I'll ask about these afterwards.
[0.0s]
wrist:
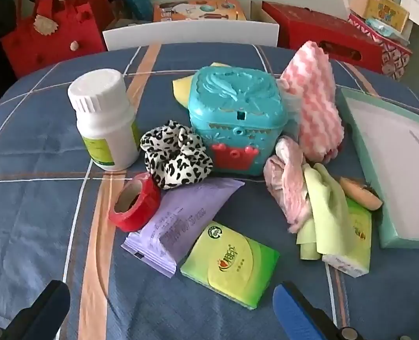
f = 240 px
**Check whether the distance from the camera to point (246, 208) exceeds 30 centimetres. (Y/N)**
N.

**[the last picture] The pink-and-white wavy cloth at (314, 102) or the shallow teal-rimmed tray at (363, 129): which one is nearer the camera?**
The pink-and-white wavy cloth.

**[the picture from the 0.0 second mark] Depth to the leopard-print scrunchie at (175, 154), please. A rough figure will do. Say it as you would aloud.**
Twenty centimetres.

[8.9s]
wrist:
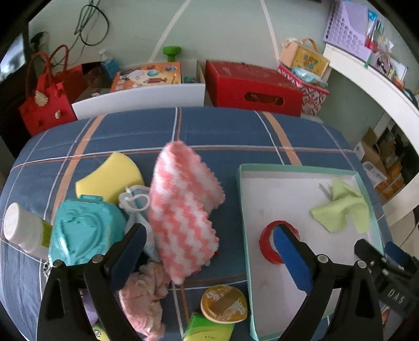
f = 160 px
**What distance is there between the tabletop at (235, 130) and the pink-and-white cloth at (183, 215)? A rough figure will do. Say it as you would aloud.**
Twenty-three centimetres.

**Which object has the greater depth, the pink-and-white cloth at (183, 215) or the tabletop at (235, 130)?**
The tabletop.

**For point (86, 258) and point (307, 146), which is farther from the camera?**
Point (307, 146).

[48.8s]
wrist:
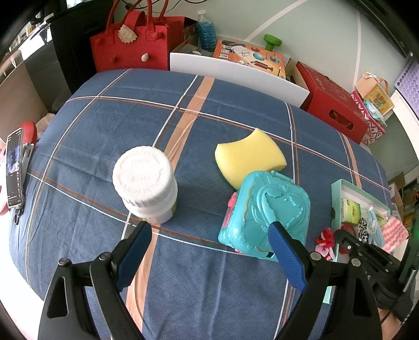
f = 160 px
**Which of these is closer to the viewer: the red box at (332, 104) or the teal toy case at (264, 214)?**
The teal toy case.

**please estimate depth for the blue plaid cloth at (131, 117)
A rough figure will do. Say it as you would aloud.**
Twenty-five centimetres.

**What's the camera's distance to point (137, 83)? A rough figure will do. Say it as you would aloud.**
Thirty centimetres.

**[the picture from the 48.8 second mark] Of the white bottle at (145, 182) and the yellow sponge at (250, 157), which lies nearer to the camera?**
The white bottle.

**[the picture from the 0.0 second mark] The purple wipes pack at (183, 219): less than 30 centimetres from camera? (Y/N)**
Y.

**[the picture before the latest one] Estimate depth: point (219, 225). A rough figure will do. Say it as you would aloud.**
Twenty centimetres.

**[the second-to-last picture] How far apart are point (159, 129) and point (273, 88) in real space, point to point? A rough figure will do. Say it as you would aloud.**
Thirty-nine centimetres.

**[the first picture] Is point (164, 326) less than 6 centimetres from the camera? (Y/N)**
N.

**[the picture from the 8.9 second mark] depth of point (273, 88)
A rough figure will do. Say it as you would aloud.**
Forty-four centimetres.

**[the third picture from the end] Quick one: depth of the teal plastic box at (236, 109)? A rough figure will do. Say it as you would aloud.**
Eighteen centimetres.

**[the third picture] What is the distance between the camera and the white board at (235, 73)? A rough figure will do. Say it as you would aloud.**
Thirty-five centimetres.

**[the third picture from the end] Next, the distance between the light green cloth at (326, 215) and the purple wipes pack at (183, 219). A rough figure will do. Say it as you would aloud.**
Eleven centimetres.

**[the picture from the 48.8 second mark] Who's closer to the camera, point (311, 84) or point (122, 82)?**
Point (122, 82).

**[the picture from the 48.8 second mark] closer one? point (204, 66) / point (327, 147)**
Point (327, 147).

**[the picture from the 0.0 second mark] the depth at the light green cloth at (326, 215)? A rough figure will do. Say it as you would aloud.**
Sixteen centimetres.

